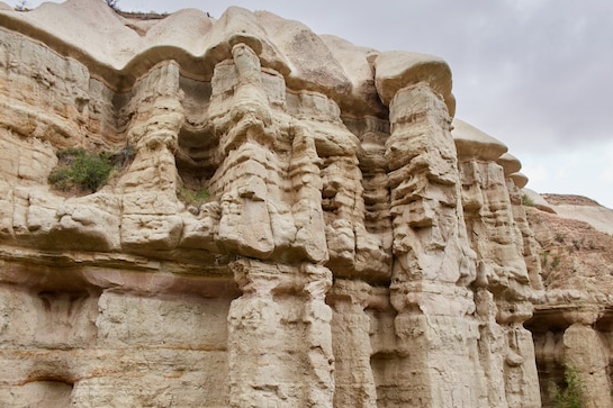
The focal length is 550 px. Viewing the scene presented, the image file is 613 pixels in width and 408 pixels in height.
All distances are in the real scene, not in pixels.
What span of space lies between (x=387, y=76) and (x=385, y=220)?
3635mm

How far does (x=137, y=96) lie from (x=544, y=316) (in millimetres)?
14550

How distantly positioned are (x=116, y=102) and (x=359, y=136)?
19.9ft

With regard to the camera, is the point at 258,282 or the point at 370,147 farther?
the point at 370,147

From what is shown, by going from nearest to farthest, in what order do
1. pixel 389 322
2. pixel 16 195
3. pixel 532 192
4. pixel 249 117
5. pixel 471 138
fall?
pixel 16 195 → pixel 249 117 → pixel 389 322 → pixel 471 138 → pixel 532 192

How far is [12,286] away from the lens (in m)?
8.93

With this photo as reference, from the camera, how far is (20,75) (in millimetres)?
10315

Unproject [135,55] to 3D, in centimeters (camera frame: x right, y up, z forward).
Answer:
(-379, 329, 1230)

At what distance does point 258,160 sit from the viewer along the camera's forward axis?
1026 centimetres

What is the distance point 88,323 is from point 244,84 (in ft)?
17.9

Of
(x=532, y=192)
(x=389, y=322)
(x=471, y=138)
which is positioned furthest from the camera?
(x=532, y=192)

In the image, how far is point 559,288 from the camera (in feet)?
61.8

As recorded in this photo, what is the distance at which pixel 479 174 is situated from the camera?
18.1 m

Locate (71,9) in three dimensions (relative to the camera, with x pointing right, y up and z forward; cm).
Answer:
(-561, 464, 1331)

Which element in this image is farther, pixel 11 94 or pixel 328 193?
pixel 328 193

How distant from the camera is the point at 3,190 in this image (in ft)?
28.9

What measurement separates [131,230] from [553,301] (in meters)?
14.3

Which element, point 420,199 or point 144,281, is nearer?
point 144,281

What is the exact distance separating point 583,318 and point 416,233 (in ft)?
27.5

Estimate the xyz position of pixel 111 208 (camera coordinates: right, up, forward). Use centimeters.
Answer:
(-332, -8, 944)

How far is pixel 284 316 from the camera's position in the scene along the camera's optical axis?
980 cm

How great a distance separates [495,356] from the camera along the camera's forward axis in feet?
46.9

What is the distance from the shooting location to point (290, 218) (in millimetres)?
10382
